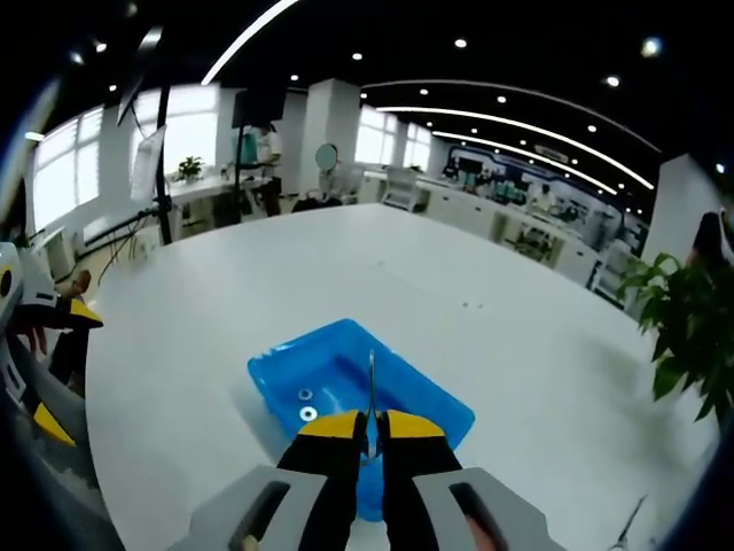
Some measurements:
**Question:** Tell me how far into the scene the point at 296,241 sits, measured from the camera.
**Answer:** 578 mm

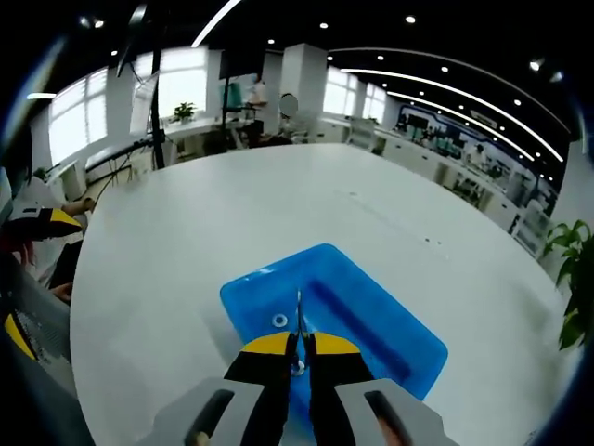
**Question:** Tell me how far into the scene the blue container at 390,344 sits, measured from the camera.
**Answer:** 154 mm

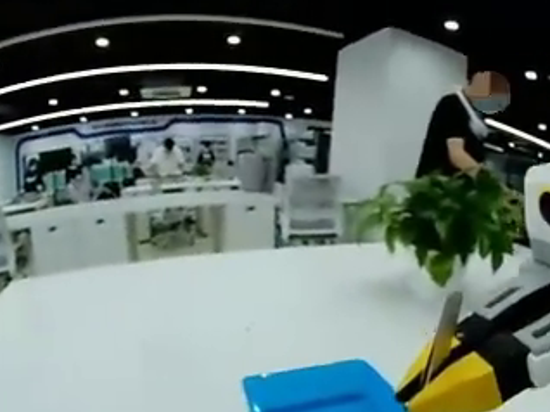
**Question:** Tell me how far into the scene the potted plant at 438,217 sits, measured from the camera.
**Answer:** 690 mm

